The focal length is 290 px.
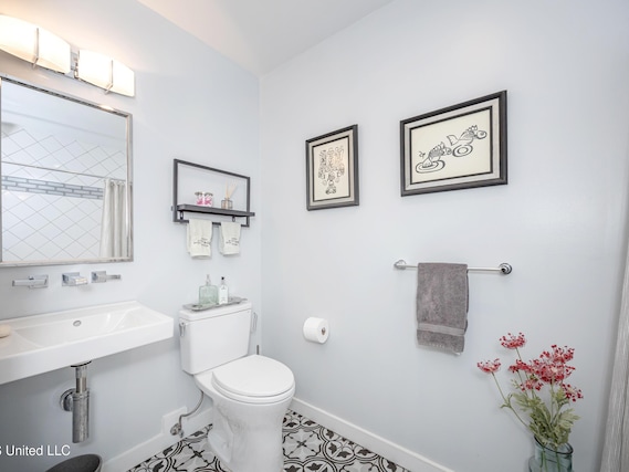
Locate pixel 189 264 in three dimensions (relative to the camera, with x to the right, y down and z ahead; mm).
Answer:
(-807, 188, 1896)

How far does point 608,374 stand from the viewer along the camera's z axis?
1047 mm

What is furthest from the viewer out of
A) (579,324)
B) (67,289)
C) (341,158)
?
(341,158)

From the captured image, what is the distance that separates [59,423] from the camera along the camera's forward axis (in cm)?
140

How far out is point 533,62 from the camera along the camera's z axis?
120 cm

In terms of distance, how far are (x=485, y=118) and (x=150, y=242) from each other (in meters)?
1.91

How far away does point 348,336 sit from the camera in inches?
70.7

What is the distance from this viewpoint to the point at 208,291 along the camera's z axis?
75.5 inches

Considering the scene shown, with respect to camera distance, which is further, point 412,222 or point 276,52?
point 276,52

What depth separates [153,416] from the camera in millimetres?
1707

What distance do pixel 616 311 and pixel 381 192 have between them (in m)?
1.11

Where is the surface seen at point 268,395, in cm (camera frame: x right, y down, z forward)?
(-22, 77, 138)

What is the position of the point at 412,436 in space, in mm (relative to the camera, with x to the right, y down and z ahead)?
(539, 1090, 1529)

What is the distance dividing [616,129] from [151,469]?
2677 millimetres

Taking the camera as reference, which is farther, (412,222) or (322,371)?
(322,371)

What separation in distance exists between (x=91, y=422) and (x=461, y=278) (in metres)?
1.97

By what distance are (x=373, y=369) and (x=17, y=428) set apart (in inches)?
66.0

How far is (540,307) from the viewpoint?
1.18m

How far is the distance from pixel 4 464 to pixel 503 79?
274cm

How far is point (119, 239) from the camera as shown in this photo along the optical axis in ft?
5.24

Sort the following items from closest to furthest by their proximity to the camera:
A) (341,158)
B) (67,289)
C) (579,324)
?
(579,324) → (67,289) → (341,158)

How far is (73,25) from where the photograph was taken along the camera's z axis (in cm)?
148

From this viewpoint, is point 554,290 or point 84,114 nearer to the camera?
point 554,290
